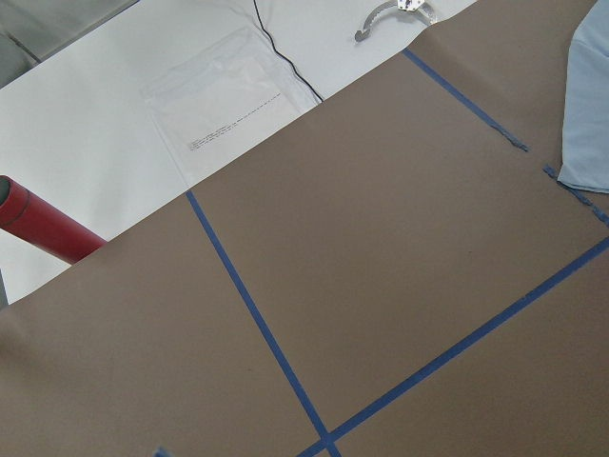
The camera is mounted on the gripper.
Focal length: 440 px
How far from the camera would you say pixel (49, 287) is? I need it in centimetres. Around 64.9 cm
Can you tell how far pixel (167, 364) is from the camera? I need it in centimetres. Around 55.6 cm
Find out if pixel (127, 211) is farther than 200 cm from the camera No
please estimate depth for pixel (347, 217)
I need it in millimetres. Around 587 mm
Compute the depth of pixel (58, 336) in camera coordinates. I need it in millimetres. Around 610 mm
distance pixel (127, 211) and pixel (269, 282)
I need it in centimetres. Around 39.2 cm
